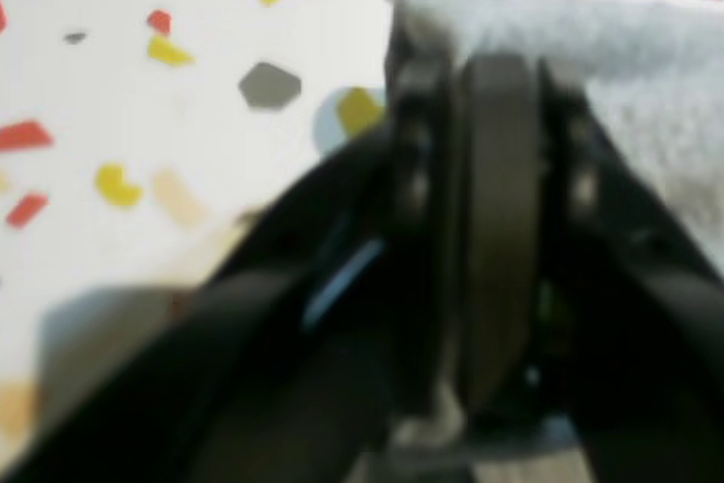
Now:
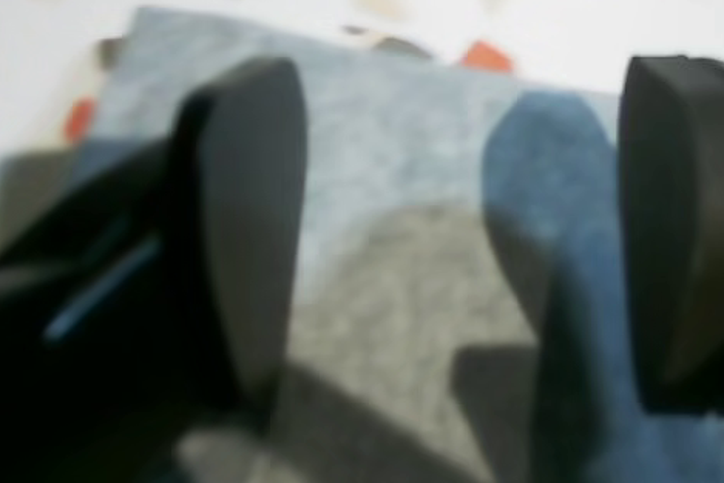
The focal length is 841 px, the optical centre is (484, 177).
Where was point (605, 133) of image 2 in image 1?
hidden
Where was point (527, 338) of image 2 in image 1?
hidden
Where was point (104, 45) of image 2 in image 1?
hidden
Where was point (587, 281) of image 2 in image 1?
hidden
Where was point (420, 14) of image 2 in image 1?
hidden
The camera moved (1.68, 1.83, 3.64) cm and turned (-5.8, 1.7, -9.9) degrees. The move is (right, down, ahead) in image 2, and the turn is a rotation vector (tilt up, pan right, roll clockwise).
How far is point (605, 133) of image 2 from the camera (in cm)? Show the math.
In image 1: hidden, so can't triangulate
Estimated depth ≈ 14.3 cm
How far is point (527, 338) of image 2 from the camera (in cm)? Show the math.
In image 1: hidden, so can't triangulate
Estimated depth ≈ 12.7 cm
